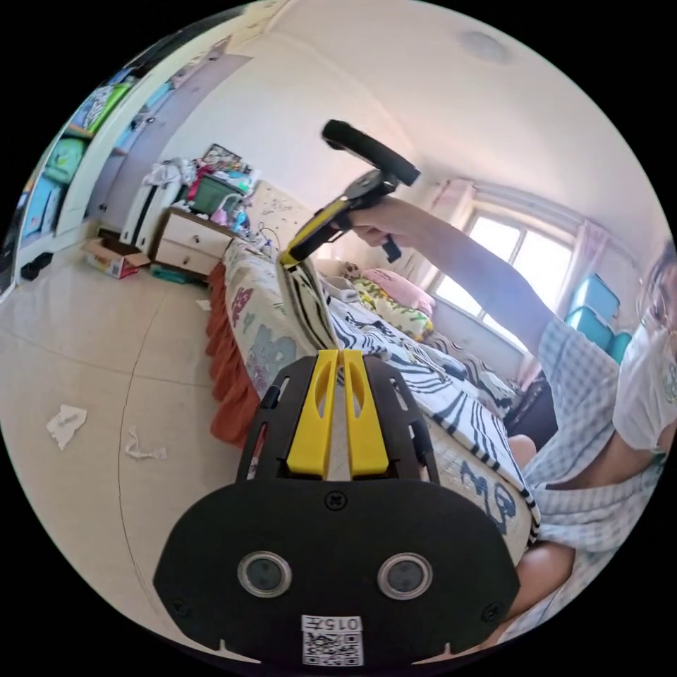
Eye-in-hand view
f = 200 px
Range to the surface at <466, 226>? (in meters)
2.125 meters
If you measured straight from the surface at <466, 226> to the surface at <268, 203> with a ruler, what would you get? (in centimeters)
252.2 centimeters
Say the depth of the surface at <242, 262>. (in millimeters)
772 millimeters
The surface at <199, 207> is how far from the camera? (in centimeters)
106.5 centimeters
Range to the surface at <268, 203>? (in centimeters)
156.3 centimeters
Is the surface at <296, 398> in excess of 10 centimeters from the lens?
no
